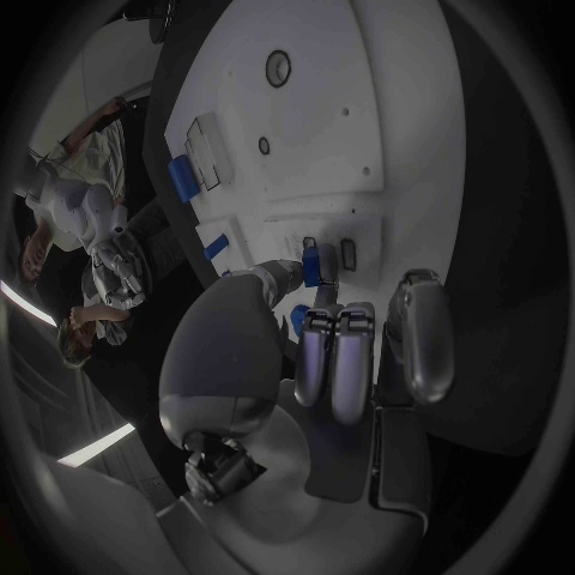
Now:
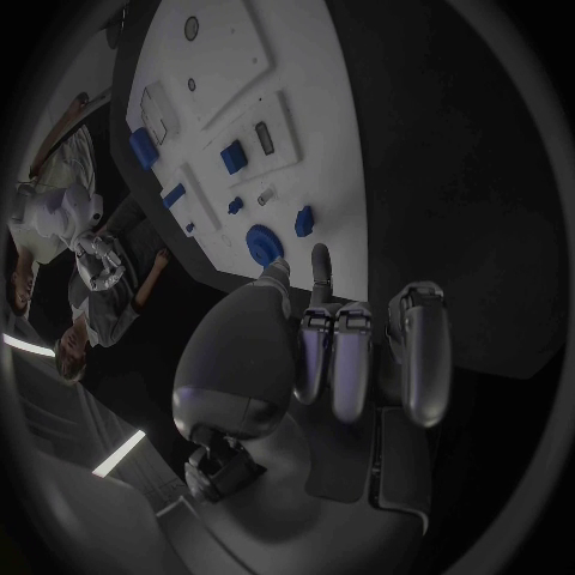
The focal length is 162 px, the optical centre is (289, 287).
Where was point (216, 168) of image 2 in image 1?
[275, 247]
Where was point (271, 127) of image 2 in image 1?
[360, 250]
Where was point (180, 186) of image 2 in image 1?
[223, 237]
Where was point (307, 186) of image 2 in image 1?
[375, 306]
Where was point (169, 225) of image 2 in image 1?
[198, 252]
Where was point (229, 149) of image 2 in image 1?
[306, 251]
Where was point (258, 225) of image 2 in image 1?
[308, 309]
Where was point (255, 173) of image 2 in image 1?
hidden
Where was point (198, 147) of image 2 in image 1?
[254, 211]
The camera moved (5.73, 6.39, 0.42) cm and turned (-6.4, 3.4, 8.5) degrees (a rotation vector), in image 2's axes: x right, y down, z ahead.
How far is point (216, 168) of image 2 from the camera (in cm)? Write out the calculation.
Same point in image 1: (275, 247)
Lens distortion: too large to triangulate
Depth ≈ 16.6 cm
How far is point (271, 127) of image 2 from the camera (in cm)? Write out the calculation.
Same point in image 1: (360, 250)
Lens distortion: small
With the camera's turn undone = (360, 250) rotated by (6.4, -3.4, -8.5) degrees = (344, 222)
Disparity in y = 222 - 127 = 95 px
Pixels from centre = 222 - 287 = -65 px
Depth = (focal length * move down - pixels from centre * move ahead) / disparity = (162 * 6.39 - (-65) * 0.42) / 95 = (1035.18 - (-27.3)) / 95 = 1062.48 / 95 = 11.2 cm
